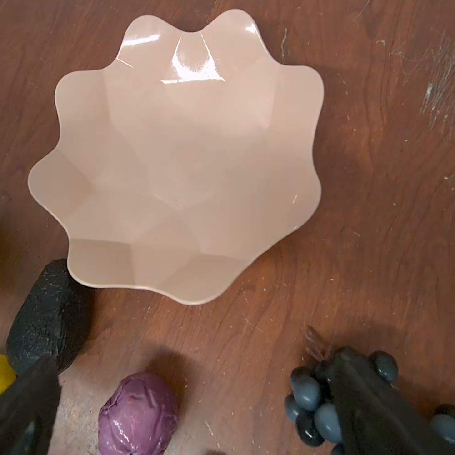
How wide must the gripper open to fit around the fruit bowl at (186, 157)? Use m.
That'd be about 0.234m.

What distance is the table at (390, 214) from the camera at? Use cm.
26.1cm.

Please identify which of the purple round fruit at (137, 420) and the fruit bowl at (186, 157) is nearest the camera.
Looks like the purple round fruit.

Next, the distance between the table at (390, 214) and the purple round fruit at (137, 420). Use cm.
Around 24.9cm.

